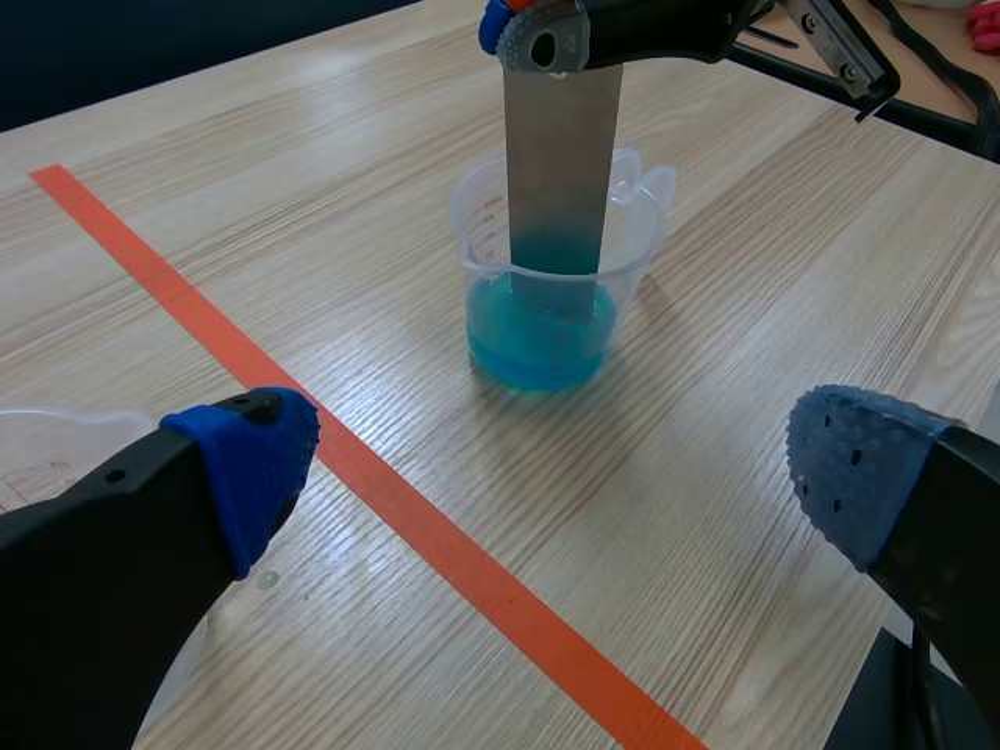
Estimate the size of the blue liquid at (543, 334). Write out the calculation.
Physical span: about 6.9 cm
Endpoints: (467, 325), (608, 342)
Span in pixels = sqrt((608 - 467)^2 + (342 - 325)^2) = 142 px
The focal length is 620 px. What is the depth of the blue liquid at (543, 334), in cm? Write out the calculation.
Depth = focal length * physical span / span in pixels = 620 * 6.9 / 142 = 30.1 cm
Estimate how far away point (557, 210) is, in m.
0.250
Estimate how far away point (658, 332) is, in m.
0.344
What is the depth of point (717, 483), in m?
0.283
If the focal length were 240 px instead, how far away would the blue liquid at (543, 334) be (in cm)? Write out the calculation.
Depth = focal length * physical span / span in pixels = 240 * 6.9 / 142 = 11.7 cm
